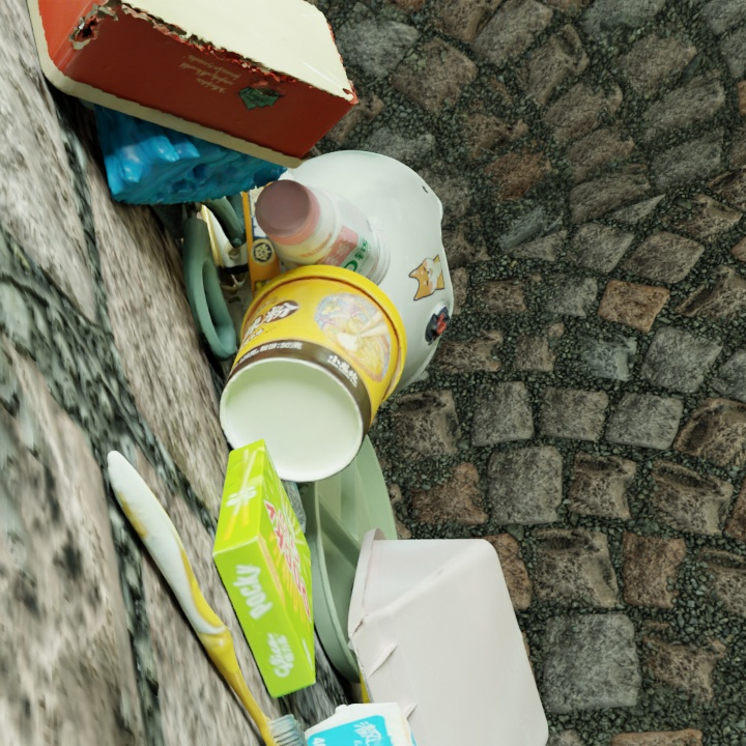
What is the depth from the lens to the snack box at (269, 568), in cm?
53.1
